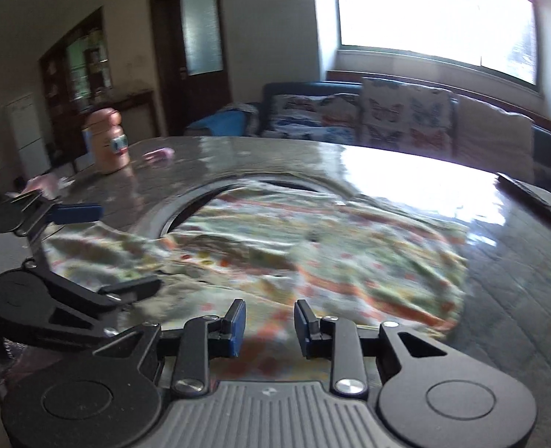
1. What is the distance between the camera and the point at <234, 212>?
0.35 m
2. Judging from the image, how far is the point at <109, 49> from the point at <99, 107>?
0.82 m
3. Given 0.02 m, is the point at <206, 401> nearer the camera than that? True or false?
false
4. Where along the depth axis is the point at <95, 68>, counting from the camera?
2.60 m
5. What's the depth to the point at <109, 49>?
2.23 m
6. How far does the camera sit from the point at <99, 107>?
2.19 m
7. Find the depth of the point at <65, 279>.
0.13 m
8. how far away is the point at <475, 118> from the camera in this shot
1.24 m
